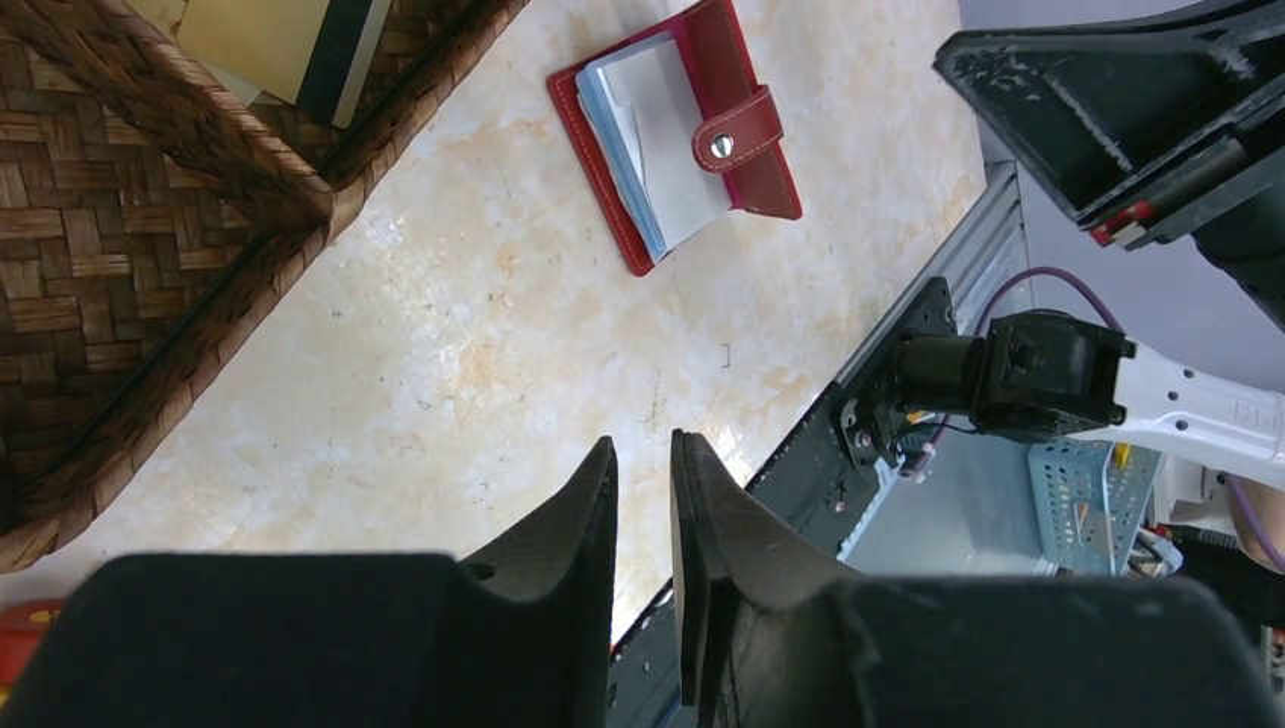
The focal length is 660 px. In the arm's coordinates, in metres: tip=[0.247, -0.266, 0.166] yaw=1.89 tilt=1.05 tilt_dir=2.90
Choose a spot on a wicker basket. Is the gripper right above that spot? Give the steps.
Wicker basket: pixel (181, 196)
Going straight down, the gripper lands at: (395, 399)
Offset right in the image ≈ -0.071 m
Offset up in the image ≈ 0.070 m
Image right, in the arm's axes = (cos(yaw), sin(yaw)) = (cos(1.89), sin(1.89)) = (-0.314, 0.949)
Image up, in the arm's axes = (-sin(yaw), cos(yaw)) = (-0.949, -0.314)
Move = offset right × image right + offset up × image up = -0.071 × (-0.314, 0.949) + 0.070 × (-0.949, -0.314) = (-0.044, -0.089) m
Goal = tip + move = (0.247, -0.266) + (-0.044, -0.089) = (0.203, -0.355) m
Length of the move = √((-0.044)² + (-0.089)²) = 0.099 m
Lined up (within 0.02 m)? 0.099 ≥ 0.02, so no
